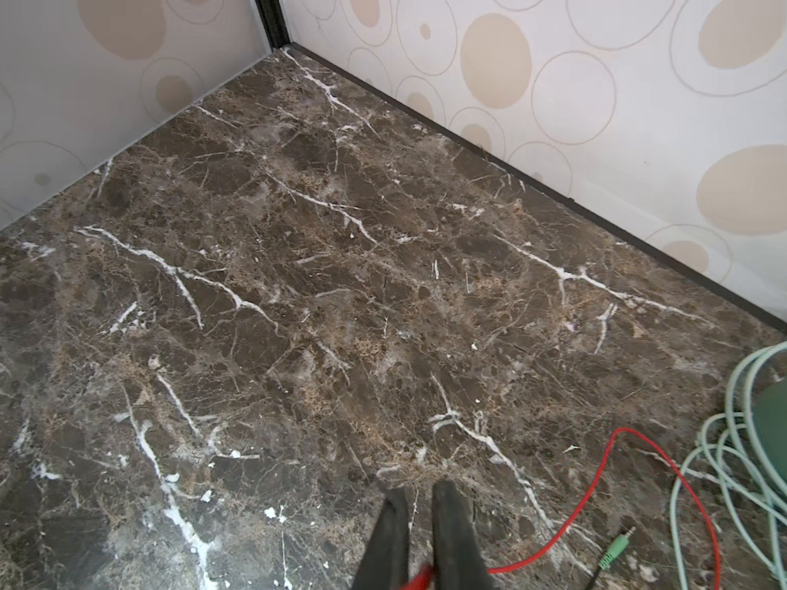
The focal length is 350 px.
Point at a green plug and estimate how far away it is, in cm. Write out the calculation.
Location: (618, 546)
Edge pixels: (599, 568), (634, 527)
Size in pixels = √((634 - 599)² + (568 - 527)²) = 54 px
Physical size ≈ 4.7 cm
Distance from the camera = focal length × physical size / size in pixels = 350 × 4.7 / 54 = 30.5 cm
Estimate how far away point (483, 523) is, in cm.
32.1
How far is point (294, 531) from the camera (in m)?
0.315
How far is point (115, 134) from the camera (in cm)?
54.3
